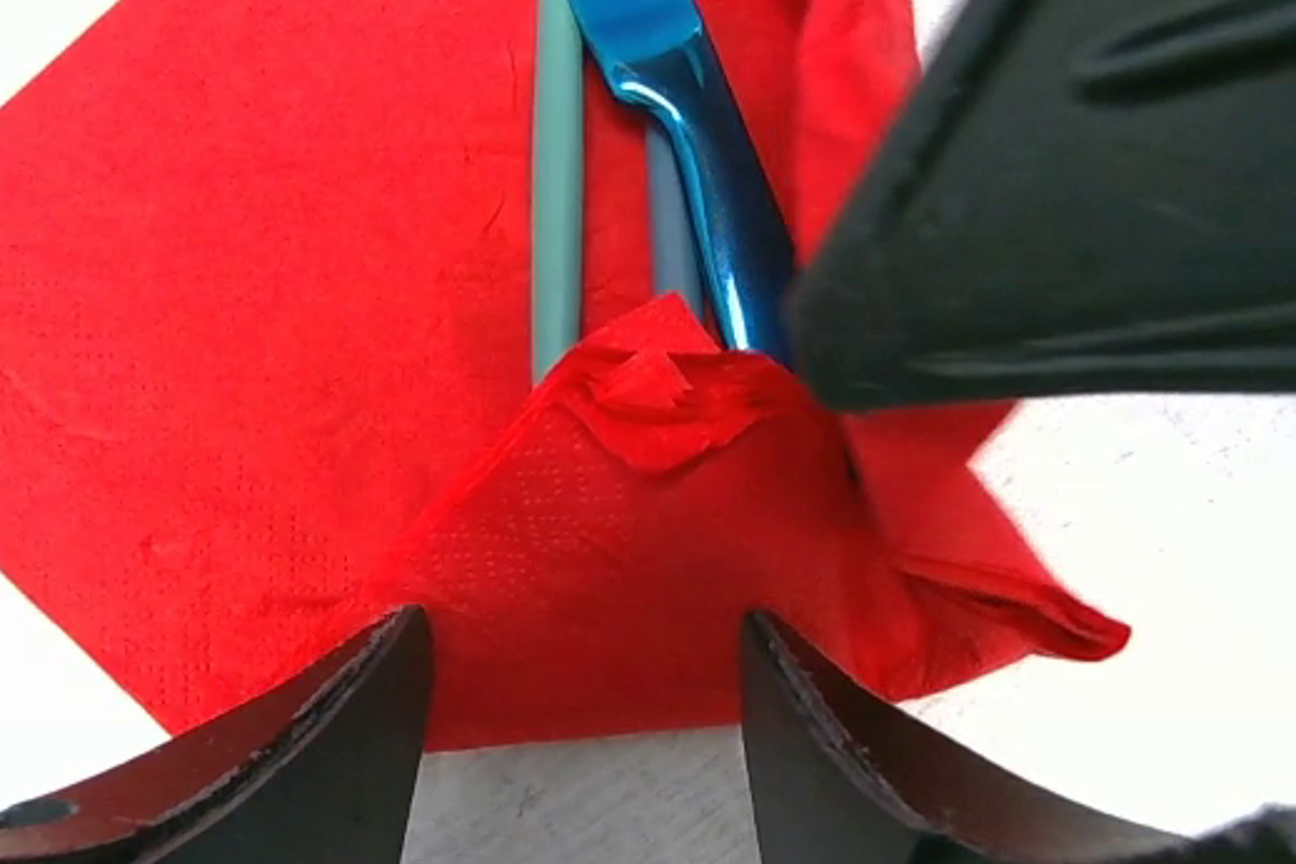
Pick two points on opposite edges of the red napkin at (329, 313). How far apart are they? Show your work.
Real size ≈ 15.3 cm
Endpoints: (73, 46), (718, 721)
Apparent size = √((718 − 73)² + (721 − 46)²) = 934 px
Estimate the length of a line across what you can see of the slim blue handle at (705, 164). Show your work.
Real size ≈ 5.5 cm
Endpoints: (659, 55), (788, 358)
Apparent size = √((788 − 659)² + (358 − 55)²) = 329 px
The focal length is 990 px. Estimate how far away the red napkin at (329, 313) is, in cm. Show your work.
Depth = focal length × real size ÷ apparent size = 990 × 15.3 ÷ 934 = 16.2 cm
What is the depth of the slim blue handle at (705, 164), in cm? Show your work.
Depth = focal length × real size ÷ apparent size = 990 × 5.5 ÷ 329 = 16.6 cm
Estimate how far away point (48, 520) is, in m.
0.153
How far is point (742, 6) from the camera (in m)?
0.173
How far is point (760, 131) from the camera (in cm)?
17.0
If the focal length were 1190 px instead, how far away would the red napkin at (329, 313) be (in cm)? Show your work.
Depth = focal length × real size ÷ apparent size = 1190 × 15.3 ÷ 934 = 19.5 cm
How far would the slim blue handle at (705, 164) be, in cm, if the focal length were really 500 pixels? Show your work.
Depth = focal length × real size ÷ apparent size = 500 × 5.5 ÷ 329 = 8.4 cm
